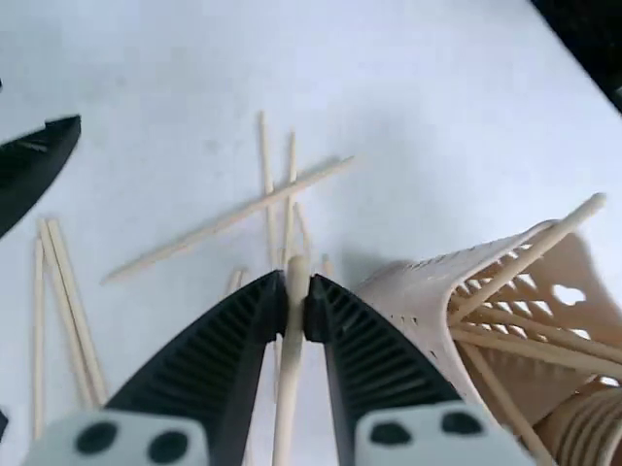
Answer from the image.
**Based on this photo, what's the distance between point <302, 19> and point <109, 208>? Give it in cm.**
I get 21.7cm.

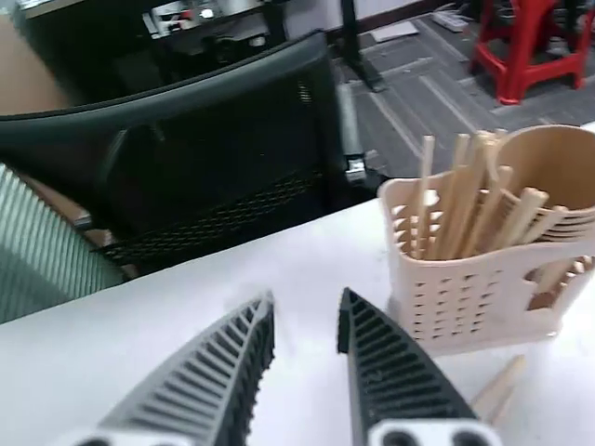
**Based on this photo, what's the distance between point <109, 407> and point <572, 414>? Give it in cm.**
I get 38.1cm.

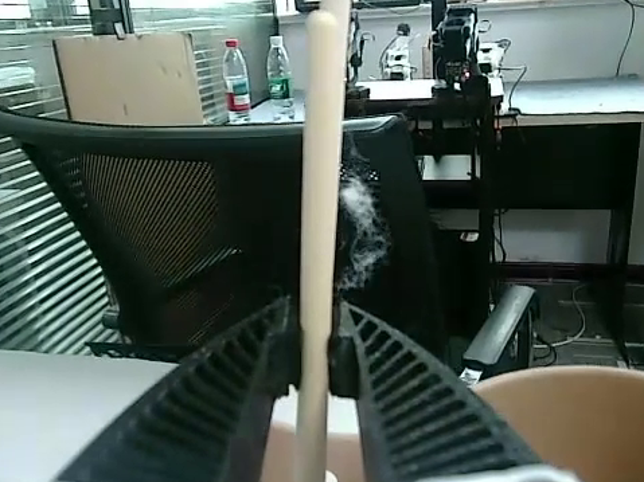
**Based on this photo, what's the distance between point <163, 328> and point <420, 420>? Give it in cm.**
I get 66.7cm.

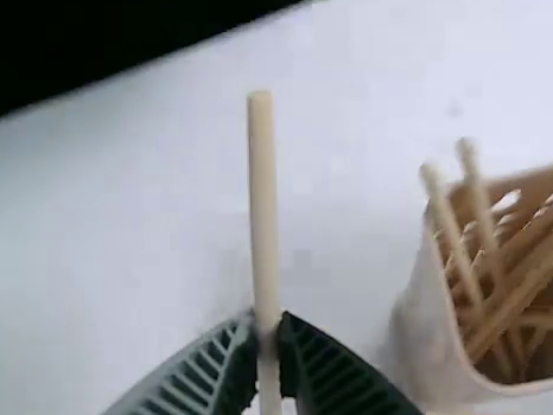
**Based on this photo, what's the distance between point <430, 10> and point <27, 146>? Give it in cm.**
I get 29.5cm.

